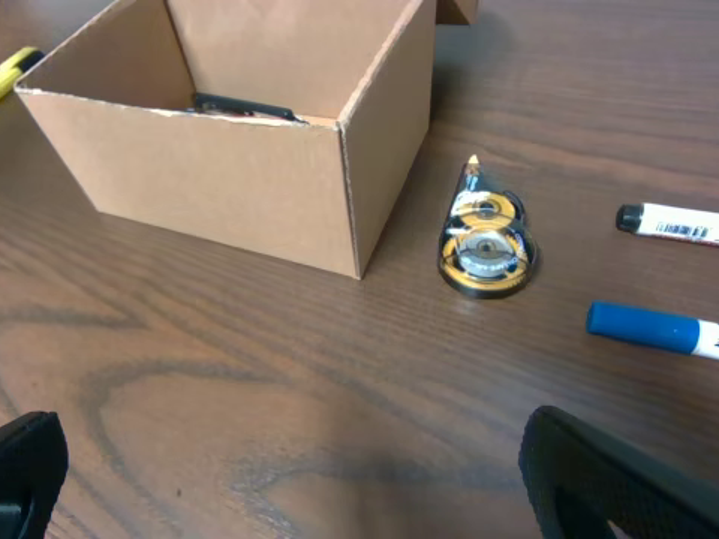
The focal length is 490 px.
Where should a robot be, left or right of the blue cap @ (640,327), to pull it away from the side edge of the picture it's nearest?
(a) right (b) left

b

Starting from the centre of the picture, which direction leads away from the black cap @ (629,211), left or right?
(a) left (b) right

a

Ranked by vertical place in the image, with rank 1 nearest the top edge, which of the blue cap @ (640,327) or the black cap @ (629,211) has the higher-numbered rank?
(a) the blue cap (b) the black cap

a

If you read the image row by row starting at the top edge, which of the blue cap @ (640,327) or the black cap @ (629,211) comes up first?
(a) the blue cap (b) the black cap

b

